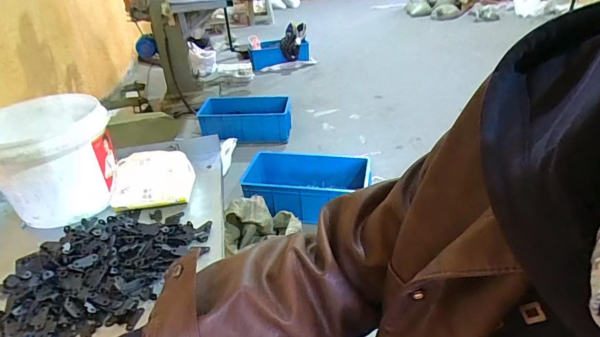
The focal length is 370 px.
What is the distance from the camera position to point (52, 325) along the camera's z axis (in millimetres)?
428

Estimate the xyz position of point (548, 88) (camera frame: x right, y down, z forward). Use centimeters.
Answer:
(14.1, -4.5, 21.2)

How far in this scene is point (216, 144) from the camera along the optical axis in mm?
775

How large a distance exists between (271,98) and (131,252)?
220.6cm

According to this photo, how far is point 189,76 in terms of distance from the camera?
2752 mm

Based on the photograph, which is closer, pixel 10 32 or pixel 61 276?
pixel 61 276

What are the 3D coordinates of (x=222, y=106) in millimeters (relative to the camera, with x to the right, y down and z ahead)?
(-505, -404, 2425)

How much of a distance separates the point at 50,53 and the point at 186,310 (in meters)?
2.682

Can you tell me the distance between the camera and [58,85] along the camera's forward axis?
94.81 inches

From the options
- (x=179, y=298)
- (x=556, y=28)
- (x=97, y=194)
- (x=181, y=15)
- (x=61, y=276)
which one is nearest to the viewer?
(x=556, y=28)

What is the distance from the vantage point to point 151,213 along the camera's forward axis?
1.959 ft

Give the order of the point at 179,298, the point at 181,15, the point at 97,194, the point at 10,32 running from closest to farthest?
1. the point at 179,298
2. the point at 97,194
3. the point at 10,32
4. the point at 181,15

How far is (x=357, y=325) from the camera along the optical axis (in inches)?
13.27

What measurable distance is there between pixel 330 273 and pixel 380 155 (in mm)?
2175

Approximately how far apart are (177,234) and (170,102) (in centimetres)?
238.8

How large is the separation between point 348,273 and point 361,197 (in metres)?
0.070

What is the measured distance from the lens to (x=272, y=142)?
8.354 feet

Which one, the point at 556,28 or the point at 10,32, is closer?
the point at 556,28

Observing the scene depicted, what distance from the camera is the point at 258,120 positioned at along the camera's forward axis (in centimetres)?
243.1

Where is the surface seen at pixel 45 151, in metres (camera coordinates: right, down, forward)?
(-0.351, -0.024, 0.516)

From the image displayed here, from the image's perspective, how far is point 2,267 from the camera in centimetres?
52.3

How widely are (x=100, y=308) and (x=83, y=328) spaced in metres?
0.025
